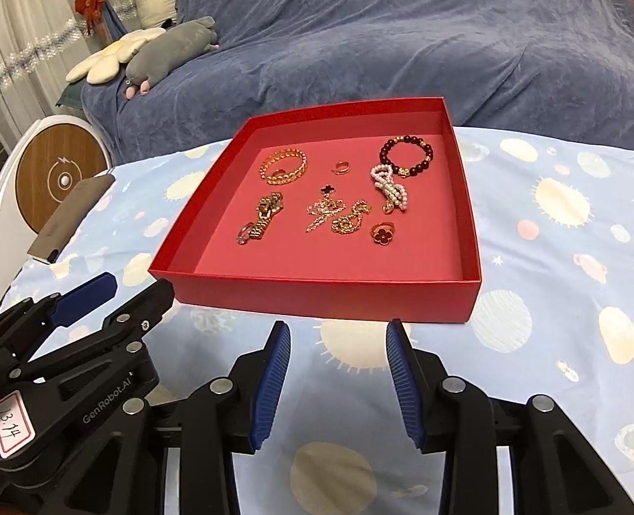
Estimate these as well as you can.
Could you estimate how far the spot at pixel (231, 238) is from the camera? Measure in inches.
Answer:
11.5 inches, roughly.
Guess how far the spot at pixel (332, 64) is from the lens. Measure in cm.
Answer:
I'd say 66.8 centimetres.
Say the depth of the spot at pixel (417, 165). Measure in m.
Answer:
Somewhere near 0.280 metres.
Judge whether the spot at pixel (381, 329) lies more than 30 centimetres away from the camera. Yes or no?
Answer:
no
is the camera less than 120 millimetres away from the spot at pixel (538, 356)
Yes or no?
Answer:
no
